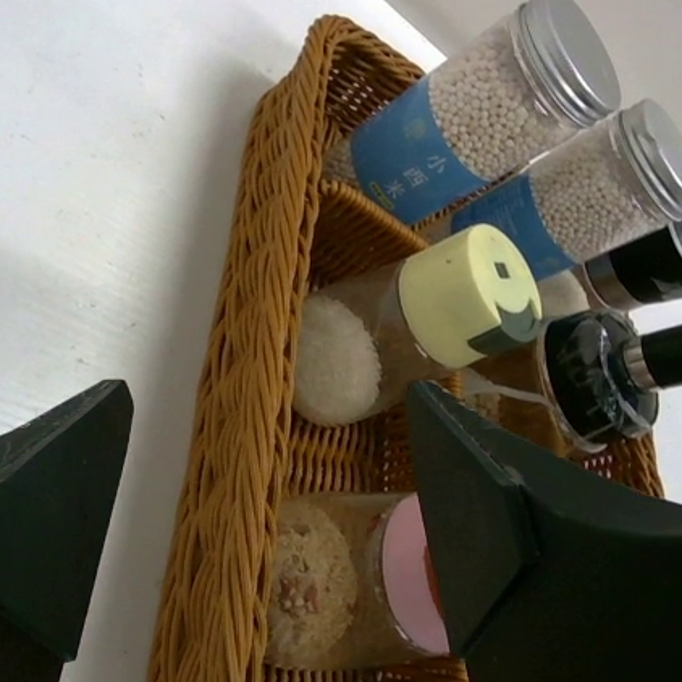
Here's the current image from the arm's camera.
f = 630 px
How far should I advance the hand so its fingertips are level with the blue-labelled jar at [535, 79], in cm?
14.8

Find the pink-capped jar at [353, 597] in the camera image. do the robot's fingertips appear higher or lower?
higher

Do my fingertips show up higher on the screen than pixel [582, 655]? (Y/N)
Y

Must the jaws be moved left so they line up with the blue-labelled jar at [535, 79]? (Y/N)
N

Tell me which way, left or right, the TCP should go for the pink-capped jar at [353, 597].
right

